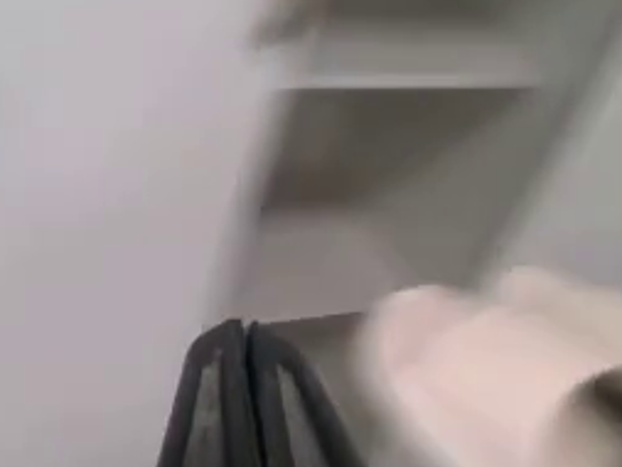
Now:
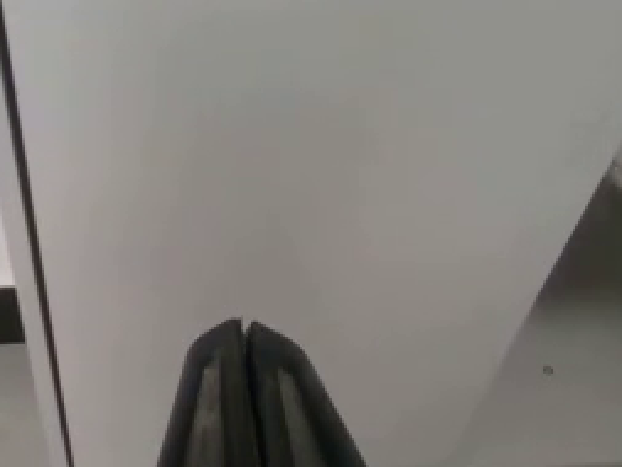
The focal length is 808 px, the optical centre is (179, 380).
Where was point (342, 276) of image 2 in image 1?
out of view
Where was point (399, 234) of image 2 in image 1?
out of view
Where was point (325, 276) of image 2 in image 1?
out of view
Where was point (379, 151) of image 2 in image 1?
out of view
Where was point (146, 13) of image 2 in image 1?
out of view
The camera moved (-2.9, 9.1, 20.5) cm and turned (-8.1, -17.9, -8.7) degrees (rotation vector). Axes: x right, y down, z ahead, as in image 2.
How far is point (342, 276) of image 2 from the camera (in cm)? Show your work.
In image 1: out of view, so can't triangulate
Estimated depth ≈ 32.8 cm
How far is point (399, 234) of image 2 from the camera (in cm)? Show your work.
In image 1: out of view, so can't triangulate
Estimated depth ≈ 31.1 cm
